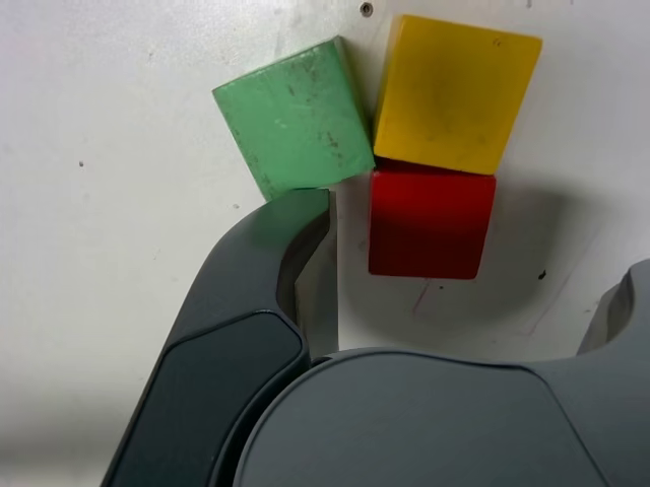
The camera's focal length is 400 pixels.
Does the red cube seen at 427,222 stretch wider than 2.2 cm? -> Yes
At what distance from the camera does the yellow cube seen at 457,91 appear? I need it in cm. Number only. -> 11.7
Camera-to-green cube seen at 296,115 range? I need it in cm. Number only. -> 12.3
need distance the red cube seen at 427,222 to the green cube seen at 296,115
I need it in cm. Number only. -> 5.7
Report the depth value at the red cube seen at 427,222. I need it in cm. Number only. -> 13.6
